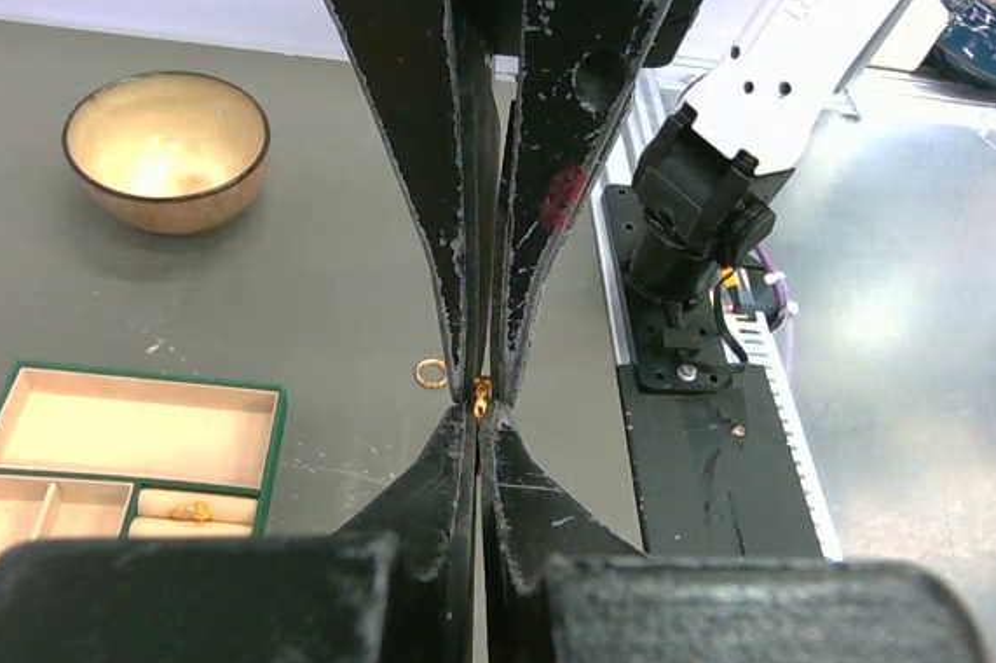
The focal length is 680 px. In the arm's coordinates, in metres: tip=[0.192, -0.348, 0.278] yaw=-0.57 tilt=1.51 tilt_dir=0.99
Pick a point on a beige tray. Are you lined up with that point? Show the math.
Beige tray: pixel (65, 421)
Where the gripper would land, going straight down: (478, 422)
Offset right in the image ~ -0.217 m
Offset up in the image ~ 0.118 m
Image right, in the arm's axes = (cos(yaw), sin(yaw)) = (cos(-0.57), sin(-0.57)) = (0.842, -0.540)
Image up, in the arm's axes = (-sin(yaw), cos(yaw)) = (0.540, 0.842)
Move = offset right * image right + offset up * image up = -0.217 * (0.842, -0.540) + 0.118 * (0.540, 0.842) = (-0.119, 0.217) m
New position = tip + move = (0.192, -0.348) + (-0.119, 0.217) = (0.073, -0.131) m
Length of the move = sqrt((-0.119)**2 + 0.217**2) = 0.247 m
Lined up (within 0.02 m)? 0.247 >= 0.02, so no
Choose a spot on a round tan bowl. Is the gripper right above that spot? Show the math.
Round tan bowl: pixel (164, 145)
Where the gripper would land, going straight down: (478, 422)
Offset right in the image ~ -0.212 m
Offset up in the image ~ 0.334 m
Image right, in the arm's axes = (cos(yaw), sin(yaw)) = (cos(-0.57), sin(-0.57)) = (0.842, -0.540)
Image up, in the arm's axes = (-sin(yaw), cos(yaw)) = (0.540, 0.842)
Move = offset right * image right + offset up * image up = -0.212 * (0.842, -0.540) + 0.334 * (0.540, 0.842) = (0.002, 0.396) m
New position = tip + move = (0.192, -0.348) + (0.002, 0.396) = (0.194, 0.048) m
Length of the move = sqrt(0.002**2 + 0.396**2) = 0.396 m
Lined up (within 0.02 m)? 0.396 >= 0.02, so no
